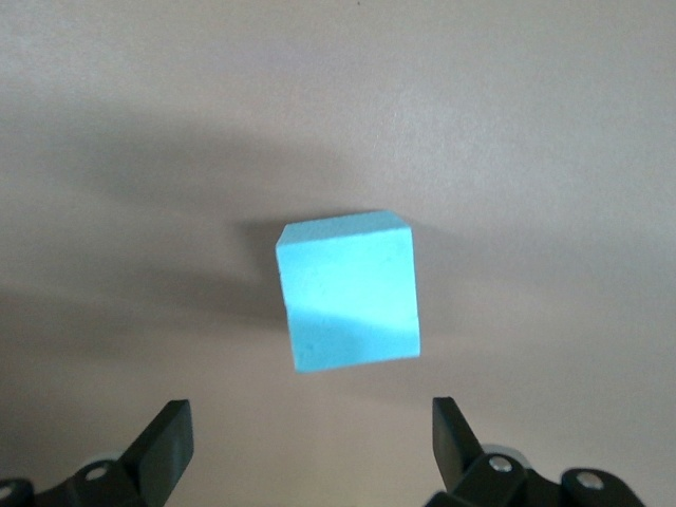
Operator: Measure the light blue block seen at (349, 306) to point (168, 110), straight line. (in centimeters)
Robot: 13.6 cm
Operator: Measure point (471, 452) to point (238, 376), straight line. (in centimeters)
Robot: 16.5 cm
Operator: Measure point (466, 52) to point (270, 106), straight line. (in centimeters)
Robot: 10.5 cm
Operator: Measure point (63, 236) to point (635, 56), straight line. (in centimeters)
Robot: 31.9 cm
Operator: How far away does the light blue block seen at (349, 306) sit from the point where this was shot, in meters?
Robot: 0.174 m
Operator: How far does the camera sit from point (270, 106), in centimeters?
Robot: 21.0 cm
